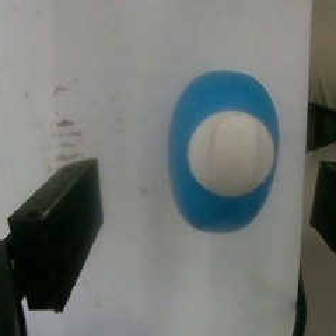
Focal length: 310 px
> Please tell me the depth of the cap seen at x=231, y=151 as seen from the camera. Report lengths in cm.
11 cm
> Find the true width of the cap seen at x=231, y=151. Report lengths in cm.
3 cm
